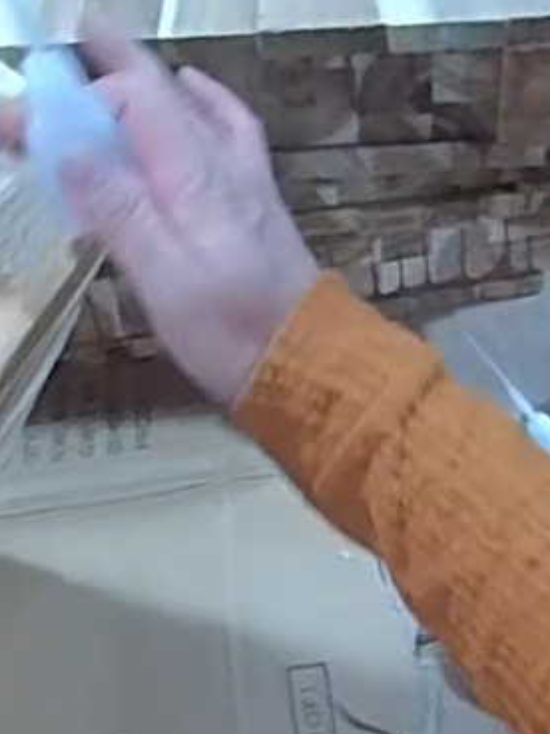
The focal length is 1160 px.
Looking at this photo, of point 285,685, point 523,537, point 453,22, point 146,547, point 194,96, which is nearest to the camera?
point 523,537

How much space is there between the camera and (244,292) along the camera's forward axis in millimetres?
367

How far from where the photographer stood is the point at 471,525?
0.362 metres

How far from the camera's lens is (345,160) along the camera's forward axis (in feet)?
2.105

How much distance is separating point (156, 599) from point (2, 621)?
3.59 inches

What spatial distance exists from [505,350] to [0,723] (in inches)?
16.17

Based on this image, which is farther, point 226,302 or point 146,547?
point 146,547

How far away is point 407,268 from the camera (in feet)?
2.701

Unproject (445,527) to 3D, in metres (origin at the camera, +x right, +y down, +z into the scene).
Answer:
(0.053, 0.050, 0.365)

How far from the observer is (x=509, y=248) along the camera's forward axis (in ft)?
2.705

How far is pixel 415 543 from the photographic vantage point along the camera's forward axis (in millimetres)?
371

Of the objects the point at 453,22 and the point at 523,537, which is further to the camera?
the point at 453,22

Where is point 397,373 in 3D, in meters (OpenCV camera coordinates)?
(0.039, 0.002, 0.372)

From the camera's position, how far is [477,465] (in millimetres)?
367

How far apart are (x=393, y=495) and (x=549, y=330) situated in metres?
0.493

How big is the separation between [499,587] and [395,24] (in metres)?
0.315

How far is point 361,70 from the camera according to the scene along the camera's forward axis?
601 millimetres

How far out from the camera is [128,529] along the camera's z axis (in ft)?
2.430

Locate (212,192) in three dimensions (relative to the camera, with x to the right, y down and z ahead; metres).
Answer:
(-0.020, -0.055, 0.363)

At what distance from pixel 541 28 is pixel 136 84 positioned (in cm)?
28.0

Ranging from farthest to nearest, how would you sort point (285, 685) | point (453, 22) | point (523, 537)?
point (285, 685)
point (453, 22)
point (523, 537)

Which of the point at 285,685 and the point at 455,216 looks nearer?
the point at 285,685

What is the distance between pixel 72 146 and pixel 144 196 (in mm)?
27
